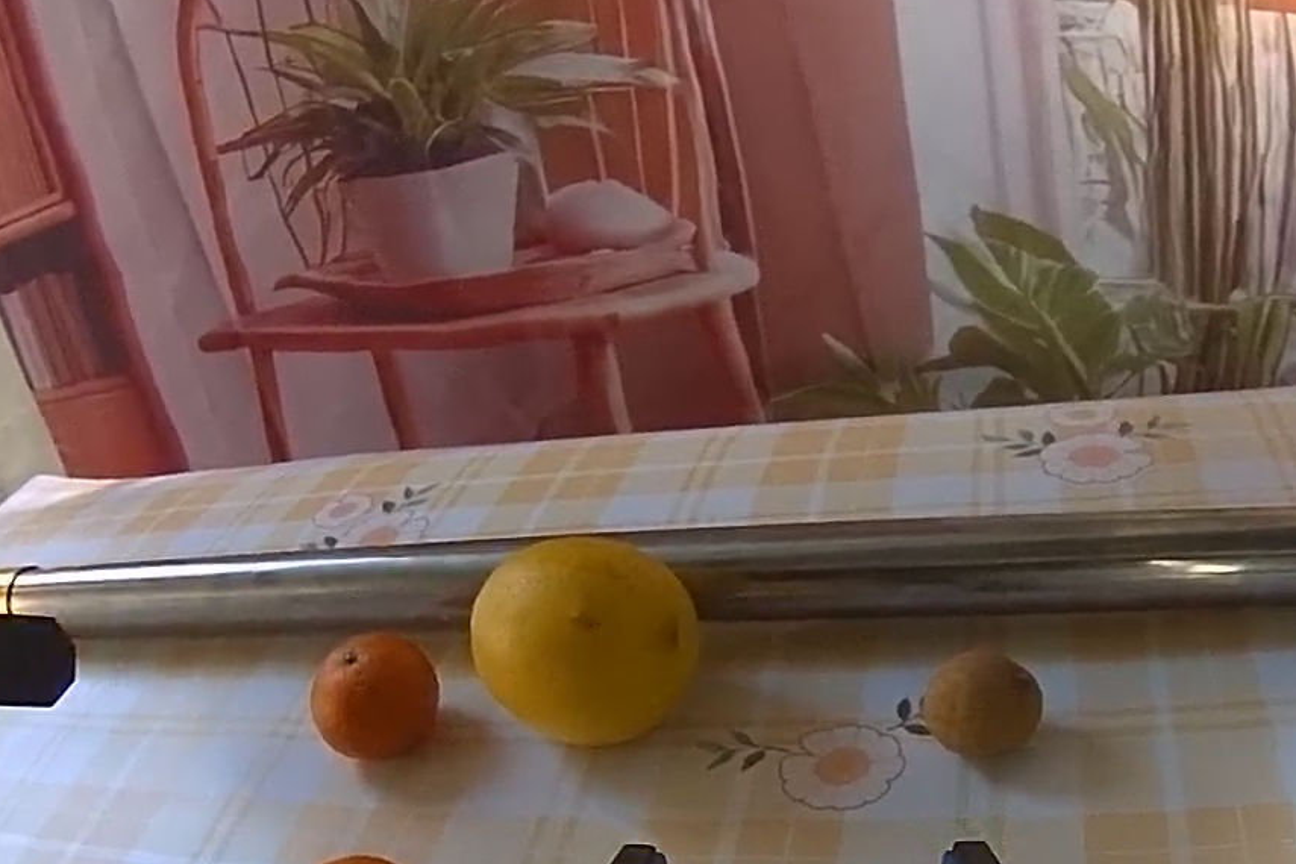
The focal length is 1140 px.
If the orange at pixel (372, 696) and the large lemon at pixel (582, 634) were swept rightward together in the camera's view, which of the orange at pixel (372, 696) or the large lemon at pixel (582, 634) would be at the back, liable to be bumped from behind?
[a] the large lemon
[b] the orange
[b] the orange
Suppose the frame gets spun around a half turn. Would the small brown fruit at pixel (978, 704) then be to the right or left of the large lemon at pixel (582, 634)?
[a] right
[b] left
[b] left
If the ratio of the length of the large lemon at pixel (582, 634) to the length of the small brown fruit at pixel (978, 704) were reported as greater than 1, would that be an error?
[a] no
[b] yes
[a] no
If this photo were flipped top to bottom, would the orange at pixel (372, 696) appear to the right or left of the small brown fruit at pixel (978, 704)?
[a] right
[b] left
[b] left
